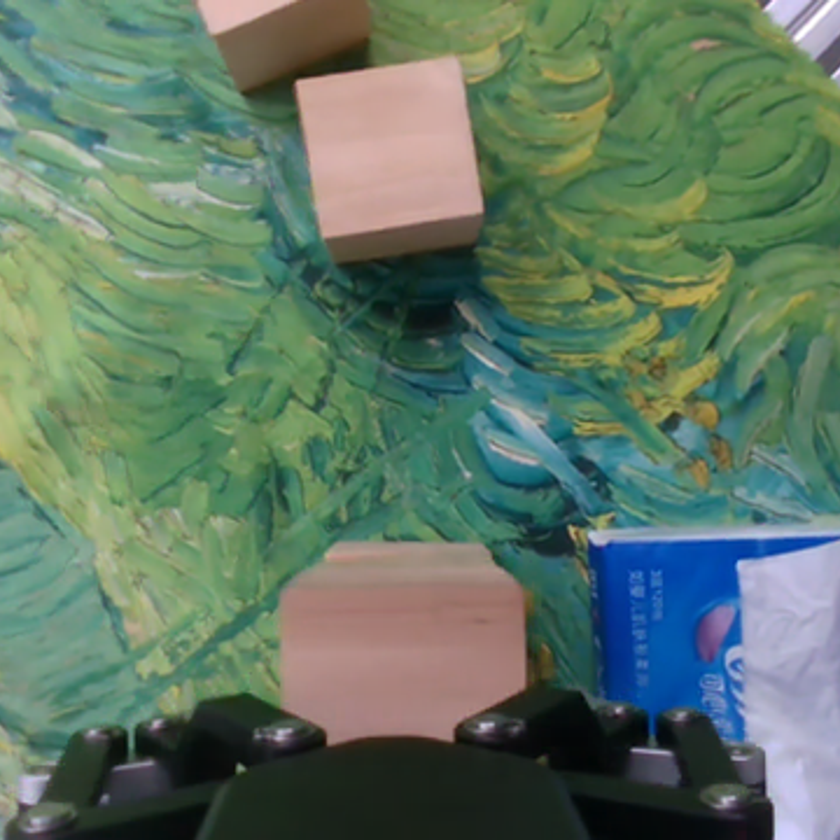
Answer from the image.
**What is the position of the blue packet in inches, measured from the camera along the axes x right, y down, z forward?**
(3.7, 3.2, 15.2)

